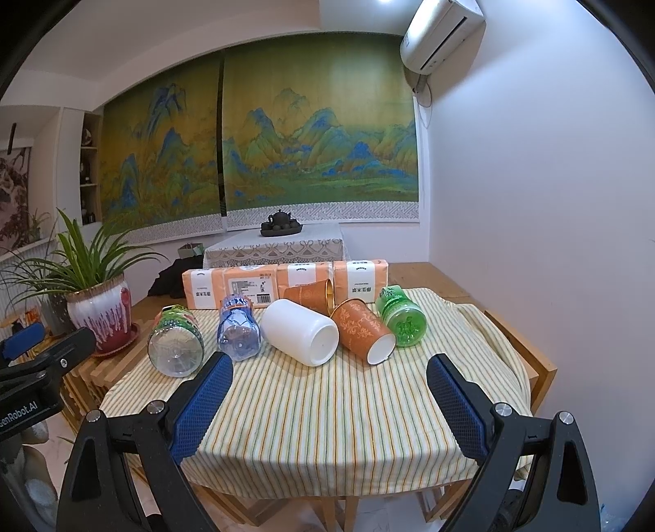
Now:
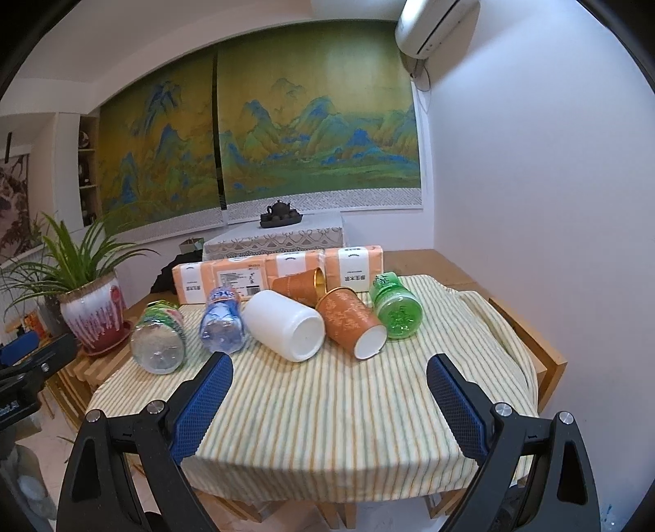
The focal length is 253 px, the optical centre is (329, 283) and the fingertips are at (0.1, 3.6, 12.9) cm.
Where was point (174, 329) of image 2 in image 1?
[194, 334]
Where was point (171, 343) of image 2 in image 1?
[189, 347]
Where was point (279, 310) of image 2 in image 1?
[298, 318]
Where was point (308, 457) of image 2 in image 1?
[331, 452]
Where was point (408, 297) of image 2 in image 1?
[414, 309]
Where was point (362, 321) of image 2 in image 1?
[374, 330]
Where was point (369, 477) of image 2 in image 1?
[385, 469]
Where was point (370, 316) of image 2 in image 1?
[381, 326]
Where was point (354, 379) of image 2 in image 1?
[367, 382]
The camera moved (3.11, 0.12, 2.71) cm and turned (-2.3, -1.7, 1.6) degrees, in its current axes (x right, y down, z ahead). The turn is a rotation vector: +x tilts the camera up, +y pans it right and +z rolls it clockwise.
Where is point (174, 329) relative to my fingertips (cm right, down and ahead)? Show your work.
Same point in image 1: (194, 334)
Lens distortion: too large to triangulate
Depth ≈ 28.2 cm
Right of the camera ≈ -20.2 cm
Down from the camera ≈ 6.0 cm
From the fingertips = (right, down, depth) - fingertips = (-20.2, 6.0, 28.2) - (0.1, 3.6, 12.9) = (-20.3, 2.4, 15.3) cm
Between the fingers? no
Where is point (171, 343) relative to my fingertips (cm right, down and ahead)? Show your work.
Same point in image 1: (189, 347)
Lens distortion: too large to triangulate
Depth ≈ 28.1 cm
Right of the camera ≈ -20.9 cm
Down from the camera ≈ 8.0 cm
From the fingertips = (right, down, depth) - fingertips = (-20.9, 8.0, 28.1) - (0.1, 3.6, 12.9) = (-21.0, 4.4, 15.2) cm
Between the fingers? no
